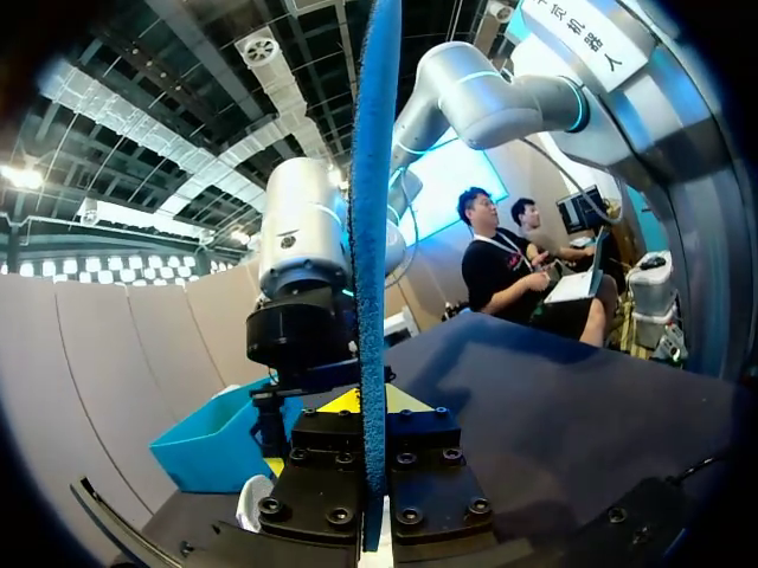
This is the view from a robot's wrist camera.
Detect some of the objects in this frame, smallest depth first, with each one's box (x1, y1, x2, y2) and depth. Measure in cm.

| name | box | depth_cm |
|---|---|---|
| blue plastic bin | [150, 379, 302, 493] | 30.5 |
| laptop | [545, 227, 608, 304] | 88.2 |
| computer monitor | [557, 186, 605, 234] | 169.2 |

